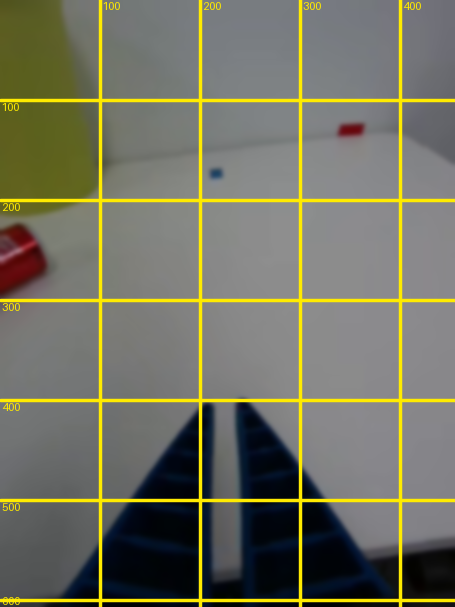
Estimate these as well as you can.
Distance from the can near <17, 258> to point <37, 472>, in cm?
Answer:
21.0 centimeters
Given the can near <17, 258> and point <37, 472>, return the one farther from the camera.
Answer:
the can near <17, 258>
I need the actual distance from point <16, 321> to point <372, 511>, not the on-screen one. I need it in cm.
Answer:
31.0 centimeters
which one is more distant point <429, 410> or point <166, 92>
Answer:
point <166, 92>
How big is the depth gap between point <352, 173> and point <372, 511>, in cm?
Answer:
33.9 centimeters
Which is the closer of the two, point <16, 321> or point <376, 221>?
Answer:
point <16, 321>
